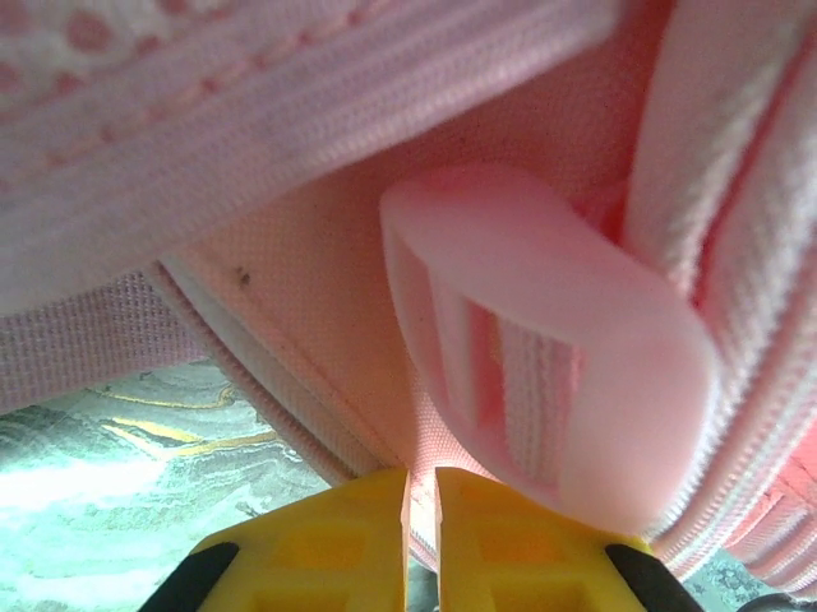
1. Determine the left-right offset of the pink plastic buckle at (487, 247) from the fingertips. (in millimeters) Positive means right.
+8
